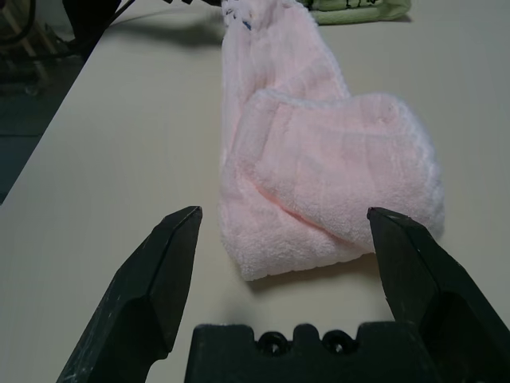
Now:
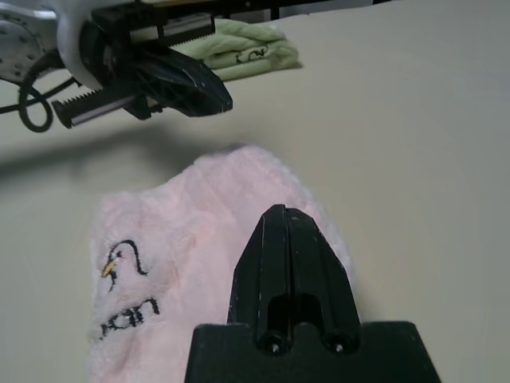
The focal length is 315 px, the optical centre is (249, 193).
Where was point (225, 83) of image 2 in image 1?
[331, 26]
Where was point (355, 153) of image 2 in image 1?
[454, 101]
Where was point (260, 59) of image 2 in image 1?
[369, 6]
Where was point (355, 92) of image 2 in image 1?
[464, 49]
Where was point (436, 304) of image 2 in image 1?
[508, 226]
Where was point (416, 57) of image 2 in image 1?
out of view
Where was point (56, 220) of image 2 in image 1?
[181, 107]
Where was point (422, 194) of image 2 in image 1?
out of view
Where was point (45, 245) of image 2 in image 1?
[173, 122]
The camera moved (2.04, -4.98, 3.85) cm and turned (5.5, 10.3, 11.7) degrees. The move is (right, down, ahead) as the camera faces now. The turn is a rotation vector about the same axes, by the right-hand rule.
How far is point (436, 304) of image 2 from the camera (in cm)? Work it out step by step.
In image 1: (508, 226)
Lens distortion: small
With the camera's turn undone = (508, 226) rotated by (-5.5, -10.3, -11.7) degrees = (430, 209)
Parallax in y = 209 - 304 = -95 px
Pixels from centre = 209 - 193 = 16 px
Depth = (focal length · move down - pixels from centre · move ahead) / parallax = (315 · (-4.98) - 16 · 3.85) / (-95) = (-1568.7 - 61.6) / (-95) = -1630.3 / (-95) = 17.2 cm
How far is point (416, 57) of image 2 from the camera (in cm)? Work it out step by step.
In image 1: out of view, so can't triangulate
Estimated depth ≈ 46.8 cm
